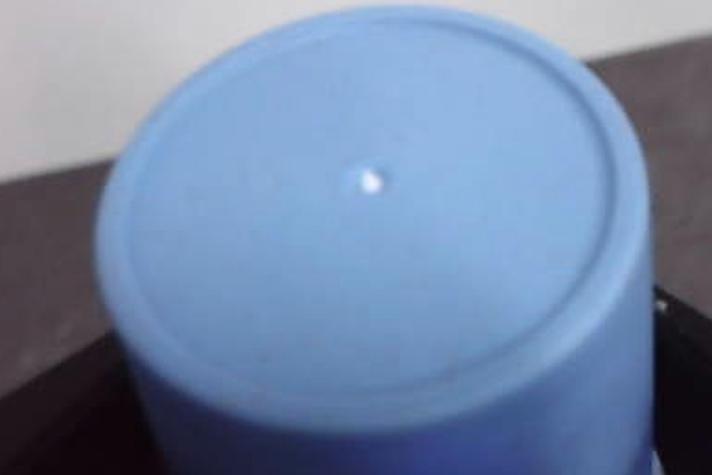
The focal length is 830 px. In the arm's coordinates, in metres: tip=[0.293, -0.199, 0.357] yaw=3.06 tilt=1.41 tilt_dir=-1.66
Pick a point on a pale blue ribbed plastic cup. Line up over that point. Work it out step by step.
Pale blue ribbed plastic cup: pixel (376, 253)
Spot straight below the gripper: below the picture
Gap right in the picture ≈ -0.006 m
Gap up in the picture ≈ -0.037 m (measured parallel to the ground, though from here the point appears above the landing spot)
Picture right, in the arm's axes = (cos(yaw), sin(yaw)) = (cos(3.06), sin(3.06)) = (-0.997, 0.082)
Picture up, in the arm's axes = (-sin(yaw), cos(yaw)) = (-0.082, -0.997)
Move = gap right × picture right + gap up × picture up = -0.006 × (-0.997, 0.082) + (-0.037) × (-0.082, -0.997) = (0.009, 0.036) m
Target = tip + move = (0.293, -0.199) + (0.009, 0.036) = (0.302, -0.163) m
Distance to move = √(0.009² + 0.036²) = 0.037 m
Lined up before moving (within 0.02 m)? 0.037 ≥ 0.02, so no
